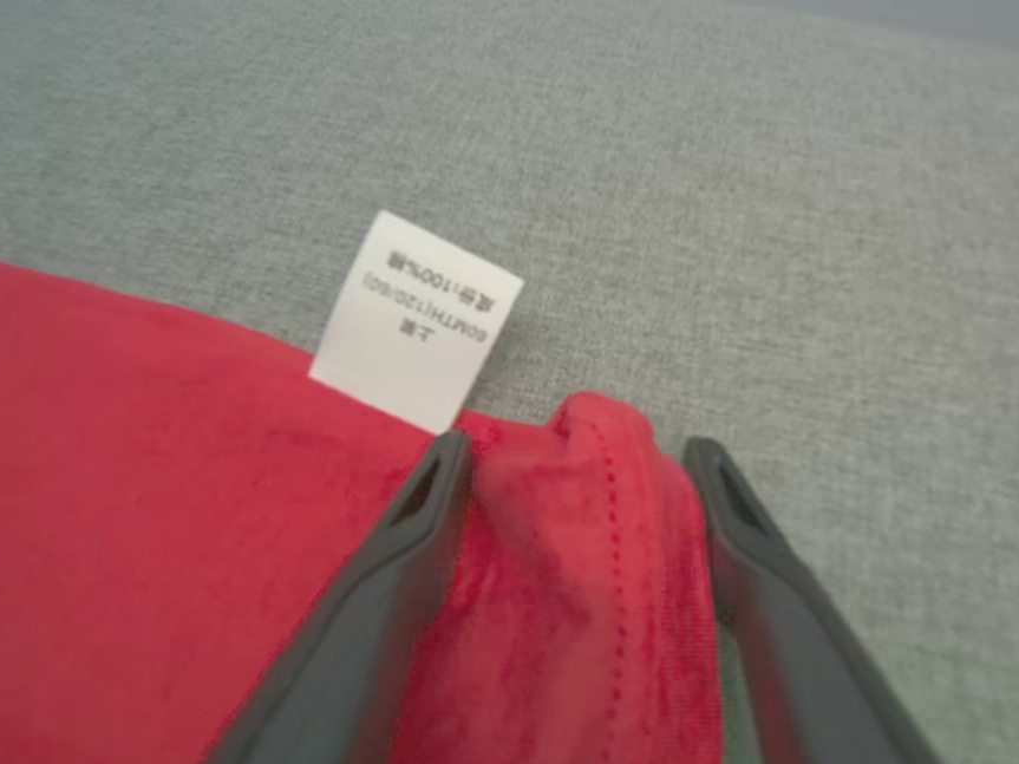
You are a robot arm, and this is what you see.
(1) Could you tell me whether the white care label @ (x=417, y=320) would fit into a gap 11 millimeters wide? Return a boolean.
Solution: False
